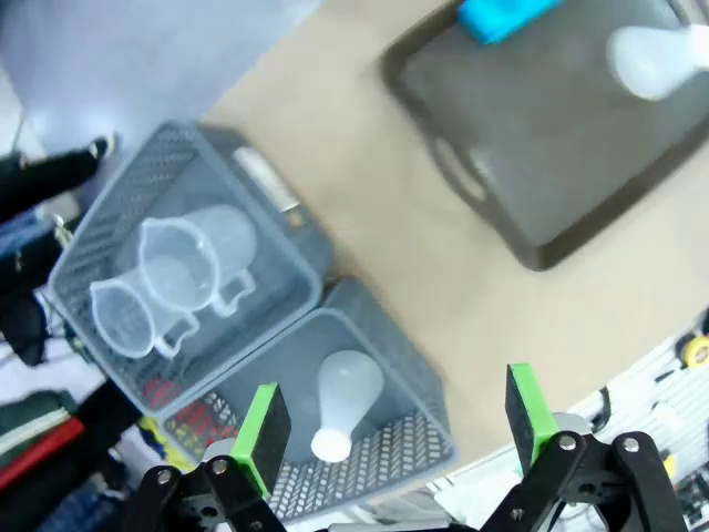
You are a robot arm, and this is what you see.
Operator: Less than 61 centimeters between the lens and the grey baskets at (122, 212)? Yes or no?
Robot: yes
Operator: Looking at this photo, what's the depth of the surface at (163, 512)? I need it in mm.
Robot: Roughly 78 millimeters from the viewpoint.
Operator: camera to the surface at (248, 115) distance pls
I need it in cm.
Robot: It's roughly 43.0 centimeters from the lens.
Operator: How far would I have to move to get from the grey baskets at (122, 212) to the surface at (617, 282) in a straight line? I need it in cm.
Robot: Approximately 60.2 centimeters.
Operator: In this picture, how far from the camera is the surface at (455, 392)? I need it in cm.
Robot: 50.5 centimeters.
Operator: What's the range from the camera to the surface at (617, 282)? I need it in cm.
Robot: Looks like 42.5 centimeters.
